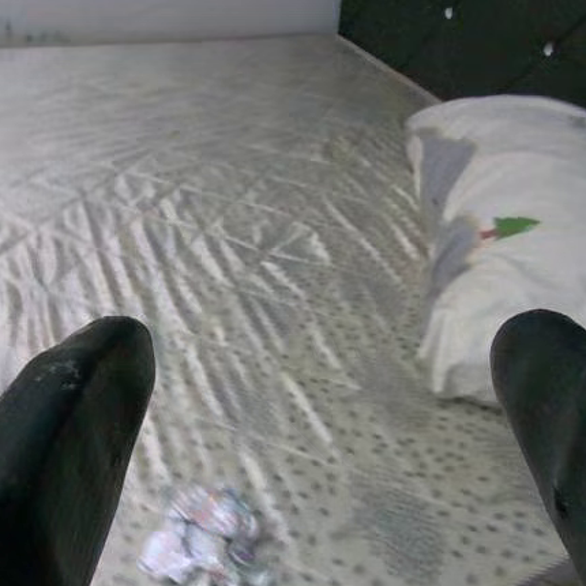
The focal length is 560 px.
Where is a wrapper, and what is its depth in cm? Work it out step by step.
Position in the image: (201, 556)
Opposite edges: (141, 555), (259, 530)
Apparent size = sqrt((259 - 141)**2 + (555 - 530)**2) = 121 px
Actual size ~ 9.1 cm
Depth = focal length * actual size / apparent size = 560 * 9.1 / 121 = 42.1 cm
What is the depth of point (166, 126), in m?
0.966
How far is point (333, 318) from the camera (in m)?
0.645
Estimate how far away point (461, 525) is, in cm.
46.7
